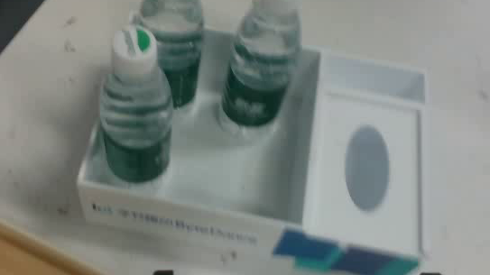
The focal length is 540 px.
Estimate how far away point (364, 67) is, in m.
0.552
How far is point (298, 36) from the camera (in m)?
0.457
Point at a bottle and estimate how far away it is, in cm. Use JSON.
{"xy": [268, 40], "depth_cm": 44.6}
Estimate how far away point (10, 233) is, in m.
0.495
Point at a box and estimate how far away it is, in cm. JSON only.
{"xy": [324, 194], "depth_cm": 48.3}
